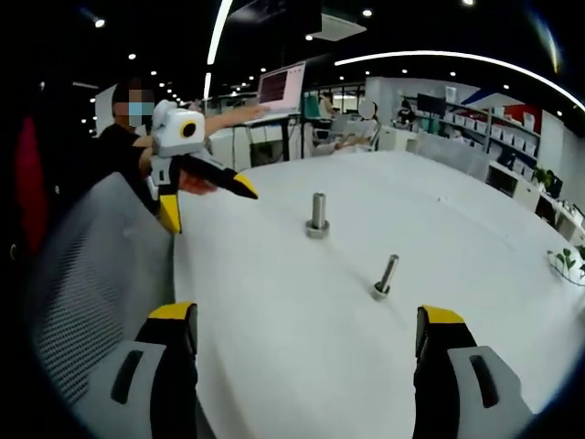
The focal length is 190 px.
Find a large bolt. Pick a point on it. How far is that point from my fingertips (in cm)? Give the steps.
Where the fingertips would meet: pixel (304, 312), depth ≈ 12.5 cm
Large bolt: pixel (317, 226), depth ≈ 29.1 cm
Ahead = object depth - fingertip depth = 29.1 - 12.5 = 16.6 cm
Right of the fingertips ≈ 2.4 cm
Down from the fingertips ≈ -5.8 cm
Straight-line distance = √(ahead² + right² + down²) = √(16.6² + 2.4² + (-5.8)²) = 17.7 cm
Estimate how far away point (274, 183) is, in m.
0.505
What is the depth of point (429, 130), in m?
2.835
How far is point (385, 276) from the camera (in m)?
0.183
